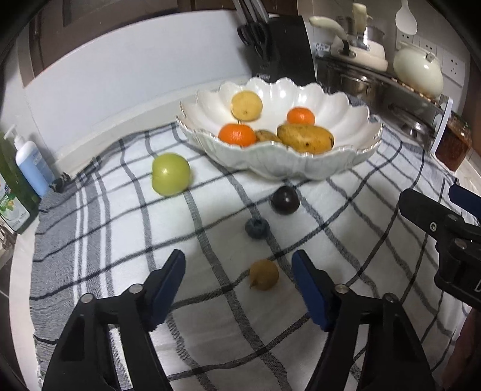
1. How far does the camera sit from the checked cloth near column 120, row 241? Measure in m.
roughly 0.170 metres
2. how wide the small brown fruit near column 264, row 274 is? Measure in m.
roughly 0.022 metres
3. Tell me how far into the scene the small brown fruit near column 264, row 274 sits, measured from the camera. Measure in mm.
roughly 126 millimetres
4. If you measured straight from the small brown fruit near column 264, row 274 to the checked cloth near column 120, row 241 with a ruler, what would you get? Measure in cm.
roughly 15.4 centimetres
